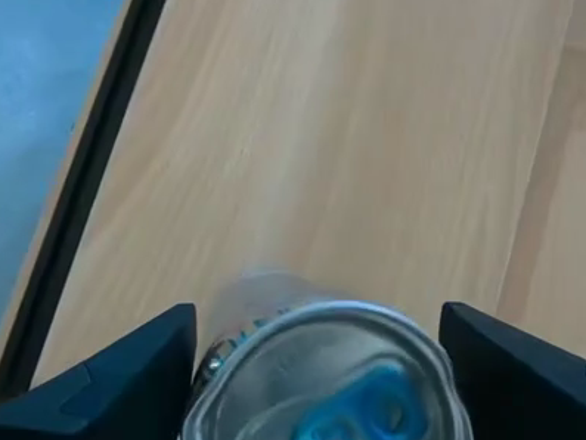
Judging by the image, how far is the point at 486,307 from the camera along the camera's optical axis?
219 millimetres

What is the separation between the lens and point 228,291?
0.220m

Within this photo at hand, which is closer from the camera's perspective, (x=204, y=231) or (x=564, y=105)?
(x=204, y=231)

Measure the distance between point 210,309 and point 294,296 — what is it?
39mm

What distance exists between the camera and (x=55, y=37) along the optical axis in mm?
1184

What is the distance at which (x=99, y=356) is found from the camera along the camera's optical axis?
0.075 metres

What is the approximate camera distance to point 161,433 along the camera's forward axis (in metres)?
0.080

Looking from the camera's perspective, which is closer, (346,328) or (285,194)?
(346,328)

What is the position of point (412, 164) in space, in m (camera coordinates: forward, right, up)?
(0.230, 0.056, 0.026)

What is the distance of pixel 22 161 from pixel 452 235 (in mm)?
1161

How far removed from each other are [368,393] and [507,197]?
16.3cm

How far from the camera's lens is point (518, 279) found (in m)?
0.264

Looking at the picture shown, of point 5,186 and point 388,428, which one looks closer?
point 388,428

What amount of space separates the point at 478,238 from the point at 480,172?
0.031 meters

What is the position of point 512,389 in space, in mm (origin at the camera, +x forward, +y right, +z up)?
(78, 35, -27)

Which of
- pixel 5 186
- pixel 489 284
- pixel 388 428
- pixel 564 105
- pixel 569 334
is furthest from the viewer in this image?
pixel 5 186

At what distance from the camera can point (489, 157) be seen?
0.756 feet

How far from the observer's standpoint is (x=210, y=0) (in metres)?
0.245

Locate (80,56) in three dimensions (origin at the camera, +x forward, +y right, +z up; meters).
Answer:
(1.176, -0.531, 0.406)

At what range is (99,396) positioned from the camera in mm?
62

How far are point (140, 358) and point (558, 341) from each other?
0.251m

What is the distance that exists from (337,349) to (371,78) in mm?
172

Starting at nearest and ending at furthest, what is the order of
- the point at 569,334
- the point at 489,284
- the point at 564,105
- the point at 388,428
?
the point at 388,428
the point at 489,284
the point at 569,334
the point at 564,105
